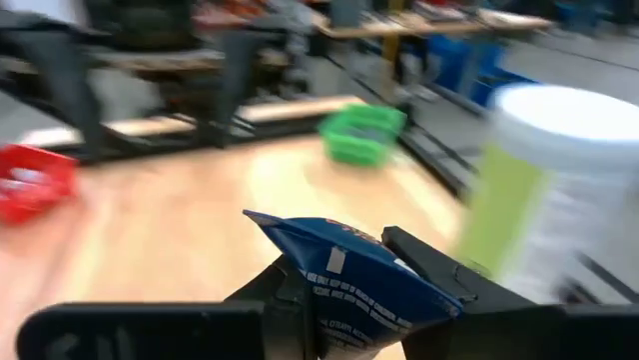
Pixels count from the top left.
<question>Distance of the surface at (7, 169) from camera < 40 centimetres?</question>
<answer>no</answer>
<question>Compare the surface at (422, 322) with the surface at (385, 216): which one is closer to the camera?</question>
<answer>surface at (422, 322)</answer>
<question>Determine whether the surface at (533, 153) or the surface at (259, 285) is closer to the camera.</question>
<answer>surface at (259, 285)</answer>
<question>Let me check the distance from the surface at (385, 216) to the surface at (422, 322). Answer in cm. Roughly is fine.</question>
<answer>41</answer>
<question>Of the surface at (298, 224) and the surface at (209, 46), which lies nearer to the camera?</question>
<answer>surface at (298, 224)</answer>
